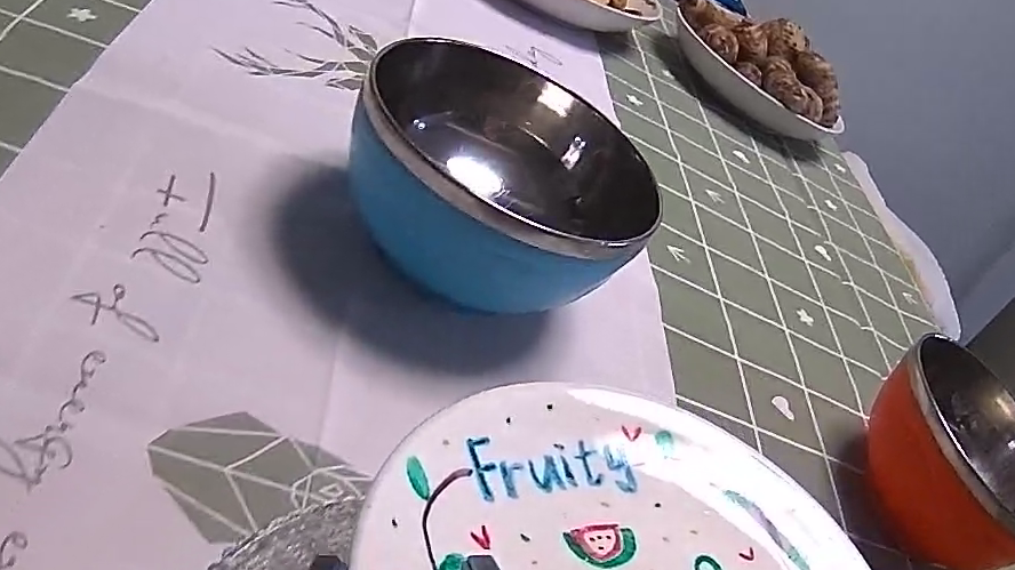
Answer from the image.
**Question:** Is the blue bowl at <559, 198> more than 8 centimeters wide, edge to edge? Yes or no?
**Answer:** yes

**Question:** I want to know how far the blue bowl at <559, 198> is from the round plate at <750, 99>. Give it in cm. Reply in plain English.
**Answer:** Between the blue bowl at <559, 198> and the round plate at <750, 99>, the distance is 38.5 centimeters.

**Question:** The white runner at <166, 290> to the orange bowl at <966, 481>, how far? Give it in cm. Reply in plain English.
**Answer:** The vector from the white runner at <166, 290> to the orange bowl at <966, 481> has a length of 33.6 centimeters.

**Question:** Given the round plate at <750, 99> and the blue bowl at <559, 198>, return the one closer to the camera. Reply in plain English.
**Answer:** For the round plate at <750, 99> versus the blue bowl at <559, 198>, closer to the camera is the blue bowl.

